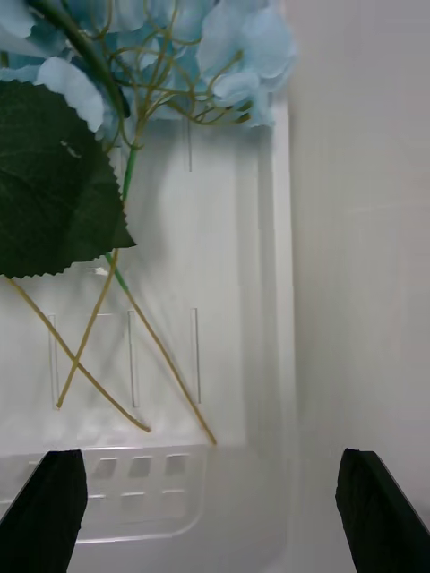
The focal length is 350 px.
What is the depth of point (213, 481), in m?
0.227
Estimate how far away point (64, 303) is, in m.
0.262
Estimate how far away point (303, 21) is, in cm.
27.5
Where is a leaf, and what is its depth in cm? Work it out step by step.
Pixel: (57, 195)
Opposite edges: (67, 106), (67, 266)
Size in pixels = 266 − 106 = 160 px
Real size ≈ 7.9 cm
Depth = focal length × real size / size in pixels = 350 × 7.9 / 160 = 17.3 cm
